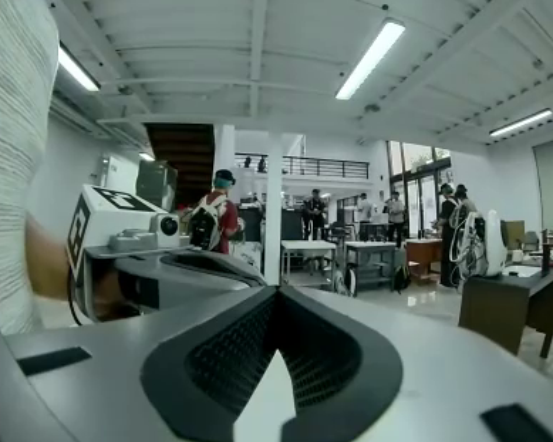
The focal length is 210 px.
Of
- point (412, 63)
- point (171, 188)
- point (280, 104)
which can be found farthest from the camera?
point (171, 188)

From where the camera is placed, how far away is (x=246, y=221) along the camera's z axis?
3301 mm

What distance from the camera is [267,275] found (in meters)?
3.101

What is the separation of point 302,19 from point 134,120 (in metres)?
2.979

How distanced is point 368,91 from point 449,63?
45.07 inches

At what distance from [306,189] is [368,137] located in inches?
68.77

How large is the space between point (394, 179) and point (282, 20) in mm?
4174

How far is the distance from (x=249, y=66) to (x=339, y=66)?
1062 mm

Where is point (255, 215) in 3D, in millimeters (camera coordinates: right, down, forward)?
(-331, -83, 3335)

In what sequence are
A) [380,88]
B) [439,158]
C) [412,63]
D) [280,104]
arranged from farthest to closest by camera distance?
[439,158] > [280,104] > [380,88] > [412,63]

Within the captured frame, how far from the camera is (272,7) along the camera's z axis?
1269 millimetres

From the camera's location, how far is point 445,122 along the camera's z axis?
2.984 metres

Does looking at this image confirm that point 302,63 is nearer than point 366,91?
Yes

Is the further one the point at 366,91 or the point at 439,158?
the point at 439,158

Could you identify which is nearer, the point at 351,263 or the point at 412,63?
the point at 412,63

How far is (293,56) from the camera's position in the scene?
6.202 feet

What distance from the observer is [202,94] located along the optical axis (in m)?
2.689

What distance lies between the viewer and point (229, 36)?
1608 millimetres

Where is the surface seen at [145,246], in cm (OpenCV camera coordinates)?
(-11.2, 2.5, 17.2)

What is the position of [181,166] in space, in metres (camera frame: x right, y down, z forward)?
(-1.900, -1.023, 3.960)

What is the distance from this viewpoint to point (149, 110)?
274.4 centimetres

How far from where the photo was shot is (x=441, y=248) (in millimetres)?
3216

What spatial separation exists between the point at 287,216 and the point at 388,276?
1926mm
